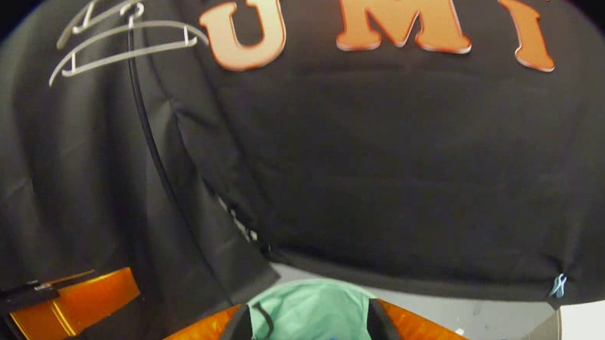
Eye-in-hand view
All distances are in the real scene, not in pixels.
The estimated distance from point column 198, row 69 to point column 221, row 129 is thirty-three centimetres.
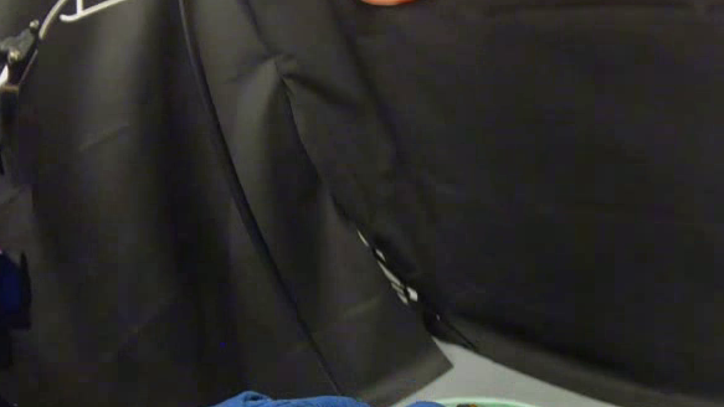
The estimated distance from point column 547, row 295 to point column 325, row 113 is eighty centimetres.
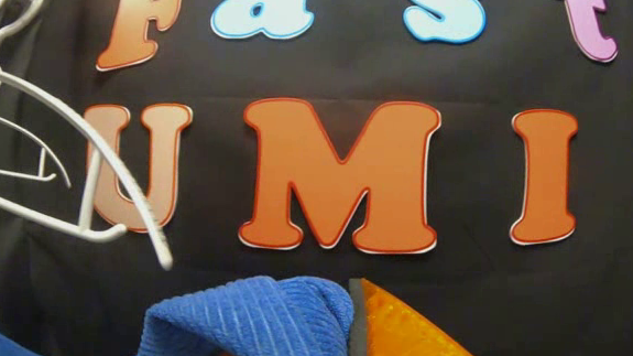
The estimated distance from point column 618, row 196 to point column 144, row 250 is one hundred two centimetres.
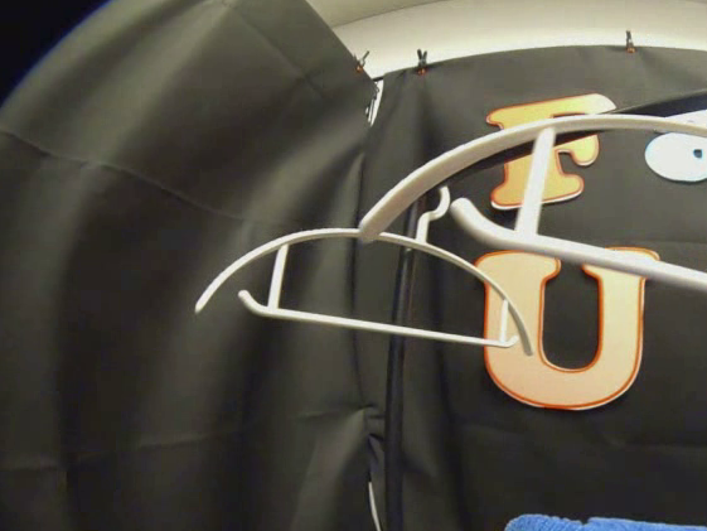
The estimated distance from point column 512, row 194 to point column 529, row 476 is fifty-nine centimetres.
